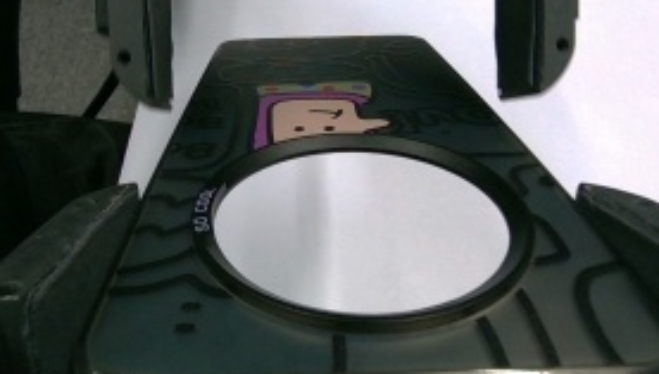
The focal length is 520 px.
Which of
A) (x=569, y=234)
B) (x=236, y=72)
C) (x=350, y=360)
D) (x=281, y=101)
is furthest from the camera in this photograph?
(x=236, y=72)

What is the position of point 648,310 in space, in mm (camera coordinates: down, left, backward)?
(17, -44, -73)

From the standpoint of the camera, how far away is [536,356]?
0.065 meters

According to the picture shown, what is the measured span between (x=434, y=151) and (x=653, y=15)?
42.5 cm

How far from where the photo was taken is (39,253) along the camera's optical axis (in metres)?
0.066

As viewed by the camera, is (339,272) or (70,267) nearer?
(70,267)

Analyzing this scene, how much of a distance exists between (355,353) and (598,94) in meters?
0.348

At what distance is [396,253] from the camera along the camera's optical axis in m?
0.243

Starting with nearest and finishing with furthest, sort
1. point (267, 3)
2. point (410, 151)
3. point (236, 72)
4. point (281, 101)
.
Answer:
point (410, 151) < point (281, 101) < point (236, 72) < point (267, 3)

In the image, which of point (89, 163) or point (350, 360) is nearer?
point (350, 360)

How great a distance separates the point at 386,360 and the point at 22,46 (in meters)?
1.246

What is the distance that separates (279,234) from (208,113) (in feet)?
0.361

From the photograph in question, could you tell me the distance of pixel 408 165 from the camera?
0.276m

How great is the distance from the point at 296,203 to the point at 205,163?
0.143 m

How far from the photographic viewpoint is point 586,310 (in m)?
0.072

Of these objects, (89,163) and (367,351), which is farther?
(89,163)

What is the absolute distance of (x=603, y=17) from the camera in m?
0.415

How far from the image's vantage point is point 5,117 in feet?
1.350

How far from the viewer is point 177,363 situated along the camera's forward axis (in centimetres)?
6.2

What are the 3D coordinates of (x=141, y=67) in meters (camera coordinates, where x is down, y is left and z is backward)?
(-0.026, 0.041, -0.110)

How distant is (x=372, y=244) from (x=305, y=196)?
1.53 inches

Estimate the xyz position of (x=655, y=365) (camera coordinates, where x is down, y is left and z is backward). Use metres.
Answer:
(0.022, -0.040, -0.065)

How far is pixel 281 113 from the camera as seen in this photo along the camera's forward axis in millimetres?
132
